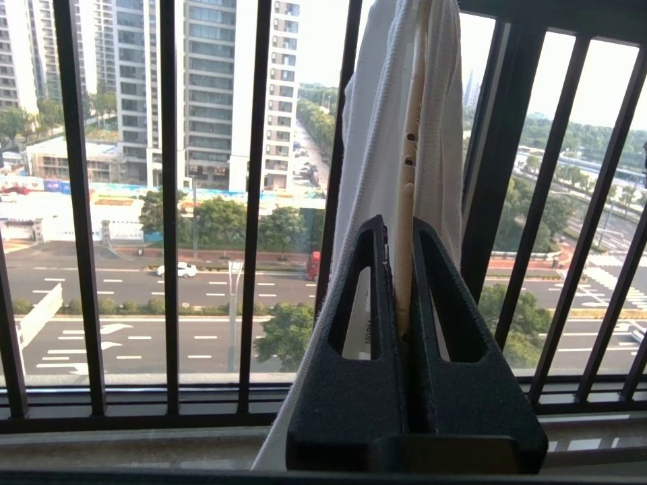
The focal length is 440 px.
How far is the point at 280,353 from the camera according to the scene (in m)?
0.971

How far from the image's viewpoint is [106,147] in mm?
807

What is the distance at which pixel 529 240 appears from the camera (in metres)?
0.927

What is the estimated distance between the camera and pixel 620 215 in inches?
37.66

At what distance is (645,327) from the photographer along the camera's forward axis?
3.500 feet

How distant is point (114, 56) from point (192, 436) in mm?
731

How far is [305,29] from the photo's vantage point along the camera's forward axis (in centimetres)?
75.9

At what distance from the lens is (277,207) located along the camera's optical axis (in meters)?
0.870

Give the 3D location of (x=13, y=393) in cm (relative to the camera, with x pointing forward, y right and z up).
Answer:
(91.6, -62.3, -30.4)

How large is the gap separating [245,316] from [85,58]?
54.6 centimetres

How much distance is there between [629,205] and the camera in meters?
0.953

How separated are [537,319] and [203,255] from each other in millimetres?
770

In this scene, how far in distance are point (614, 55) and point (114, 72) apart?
94.0cm

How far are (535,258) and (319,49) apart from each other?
0.638 metres

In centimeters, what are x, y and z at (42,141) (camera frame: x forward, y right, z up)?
(79.3, -48.7, 17.5)

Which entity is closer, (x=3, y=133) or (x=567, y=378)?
(x=3, y=133)

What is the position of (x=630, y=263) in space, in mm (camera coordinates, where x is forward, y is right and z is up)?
(998, 739, -49)

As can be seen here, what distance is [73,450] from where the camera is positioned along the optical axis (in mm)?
877

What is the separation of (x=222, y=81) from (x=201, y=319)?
1.561 feet
